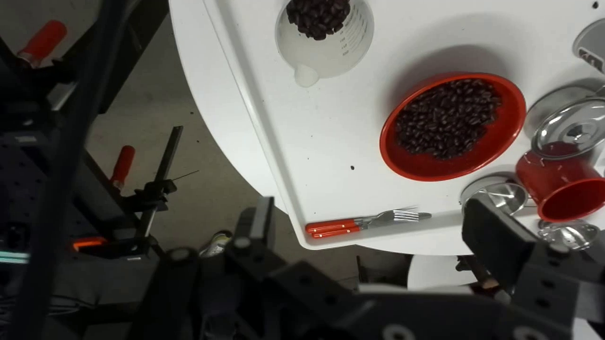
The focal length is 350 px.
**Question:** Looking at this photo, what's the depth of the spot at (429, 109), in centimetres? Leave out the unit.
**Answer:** 41.3

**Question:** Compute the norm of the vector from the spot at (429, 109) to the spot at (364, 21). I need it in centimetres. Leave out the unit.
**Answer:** 13.6

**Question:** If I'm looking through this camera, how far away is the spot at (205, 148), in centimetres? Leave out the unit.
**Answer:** 144.0

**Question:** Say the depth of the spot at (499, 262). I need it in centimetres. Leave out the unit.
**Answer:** 13.4

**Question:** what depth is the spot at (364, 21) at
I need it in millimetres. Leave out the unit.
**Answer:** 345

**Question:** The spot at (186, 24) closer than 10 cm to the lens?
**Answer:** no

